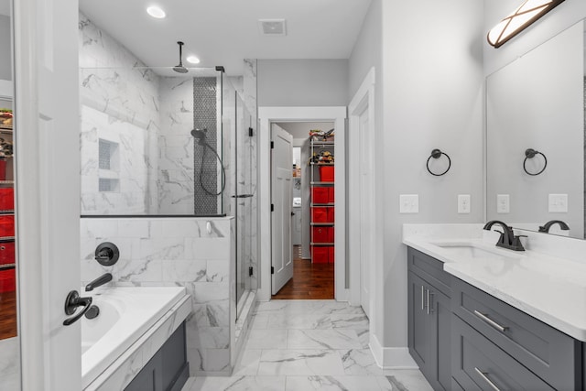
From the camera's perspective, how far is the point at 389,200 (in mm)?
2035

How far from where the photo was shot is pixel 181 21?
261 centimetres

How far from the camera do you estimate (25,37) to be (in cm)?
70

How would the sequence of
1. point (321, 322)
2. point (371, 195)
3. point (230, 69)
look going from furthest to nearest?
point (230, 69) > point (321, 322) > point (371, 195)

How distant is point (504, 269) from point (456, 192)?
86 centimetres

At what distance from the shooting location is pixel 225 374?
1974 mm

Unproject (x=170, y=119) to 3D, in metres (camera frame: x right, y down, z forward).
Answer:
(-0.82, -0.51, 1.96)

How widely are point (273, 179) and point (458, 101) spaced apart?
2010mm

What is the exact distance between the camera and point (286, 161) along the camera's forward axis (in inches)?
152

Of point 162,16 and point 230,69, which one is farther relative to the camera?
point 230,69

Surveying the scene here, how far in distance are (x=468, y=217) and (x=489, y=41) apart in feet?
3.81

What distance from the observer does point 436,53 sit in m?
2.04

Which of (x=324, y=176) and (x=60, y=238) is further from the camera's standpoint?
(x=324, y=176)

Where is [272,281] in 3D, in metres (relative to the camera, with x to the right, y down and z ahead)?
(-0.24, 1.01, 3.44)

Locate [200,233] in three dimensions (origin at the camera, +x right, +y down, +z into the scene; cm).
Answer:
(-61, 25, 195)

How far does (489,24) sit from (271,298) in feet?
10.4

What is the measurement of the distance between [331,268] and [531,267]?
3.58 metres

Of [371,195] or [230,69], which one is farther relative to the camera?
[230,69]

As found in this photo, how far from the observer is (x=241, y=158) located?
2832 millimetres

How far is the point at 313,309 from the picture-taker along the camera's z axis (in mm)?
3100

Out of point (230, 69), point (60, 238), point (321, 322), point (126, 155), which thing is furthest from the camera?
point (230, 69)

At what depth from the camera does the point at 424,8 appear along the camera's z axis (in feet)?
6.66

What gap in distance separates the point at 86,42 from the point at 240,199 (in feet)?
6.01
